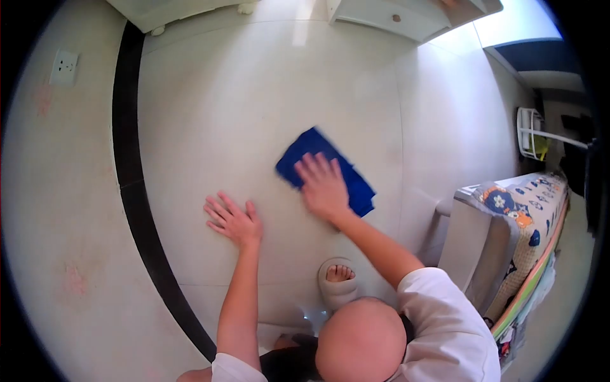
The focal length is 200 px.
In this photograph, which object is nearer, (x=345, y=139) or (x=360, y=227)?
(x=360, y=227)

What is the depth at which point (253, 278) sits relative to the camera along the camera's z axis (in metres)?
0.422

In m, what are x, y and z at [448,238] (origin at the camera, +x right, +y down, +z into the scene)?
(0.410, 0.144, 0.412)

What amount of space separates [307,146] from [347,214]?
199mm

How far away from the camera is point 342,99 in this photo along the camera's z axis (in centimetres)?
48.4

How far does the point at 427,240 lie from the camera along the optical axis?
24.91 inches

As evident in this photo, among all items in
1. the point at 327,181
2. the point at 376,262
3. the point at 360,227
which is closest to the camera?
the point at 376,262

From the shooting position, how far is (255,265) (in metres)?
0.458

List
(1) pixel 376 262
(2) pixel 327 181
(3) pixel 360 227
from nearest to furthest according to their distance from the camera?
(1) pixel 376 262, (3) pixel 360 227, (2) pixel 327 181

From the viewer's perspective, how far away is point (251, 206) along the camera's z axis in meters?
0.500

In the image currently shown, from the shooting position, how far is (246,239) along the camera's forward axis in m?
0.482

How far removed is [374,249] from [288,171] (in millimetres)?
283

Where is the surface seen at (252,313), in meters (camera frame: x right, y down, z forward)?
(-0.103, 0.273, 0.352)

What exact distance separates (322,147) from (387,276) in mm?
349

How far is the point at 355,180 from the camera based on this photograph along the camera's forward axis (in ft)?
1.728

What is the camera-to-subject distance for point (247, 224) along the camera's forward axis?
491 mm

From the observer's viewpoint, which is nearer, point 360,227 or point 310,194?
point 360,227

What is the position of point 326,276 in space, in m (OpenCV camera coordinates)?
(0.086, 0.279, 0.565)

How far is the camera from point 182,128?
461 millimetres

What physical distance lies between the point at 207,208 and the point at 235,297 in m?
0.258

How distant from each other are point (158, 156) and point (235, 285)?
16.48 inches

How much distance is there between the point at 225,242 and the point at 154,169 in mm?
313
